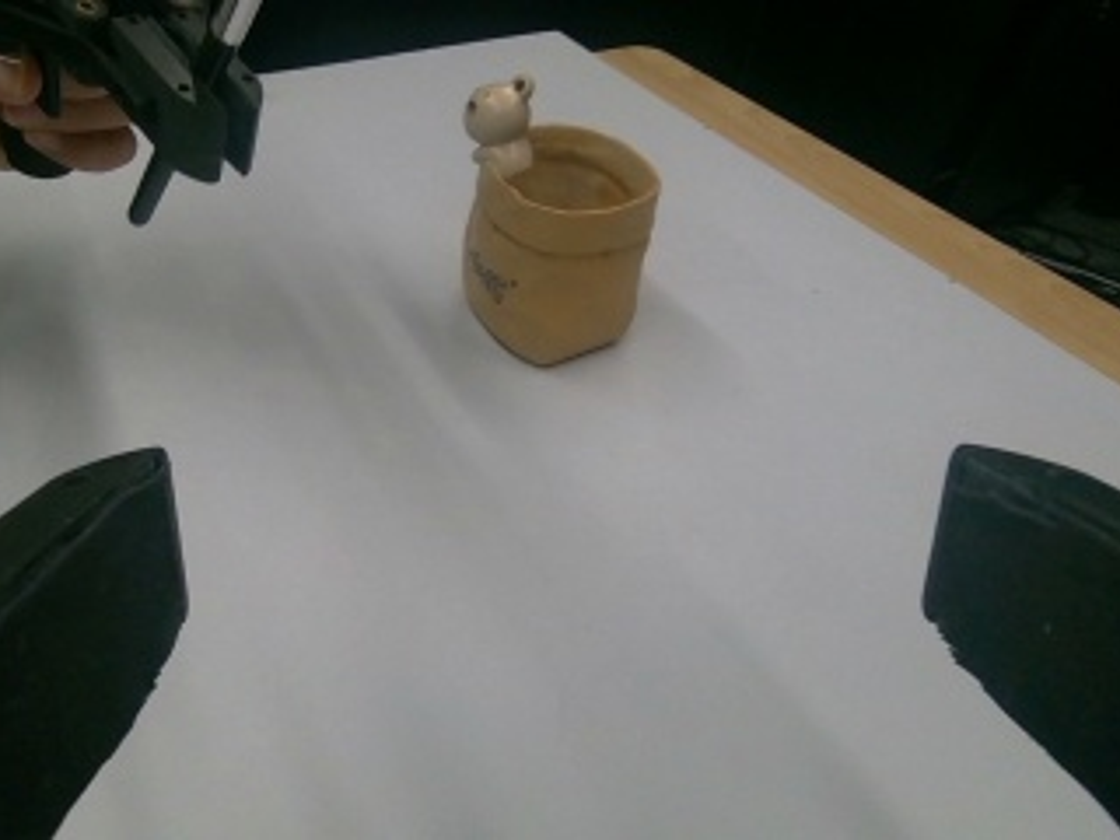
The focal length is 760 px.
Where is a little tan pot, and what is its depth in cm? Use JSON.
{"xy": [561, 218], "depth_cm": 28.6}
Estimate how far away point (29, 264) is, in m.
0.371
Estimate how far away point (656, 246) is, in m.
0.413
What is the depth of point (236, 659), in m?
0.235
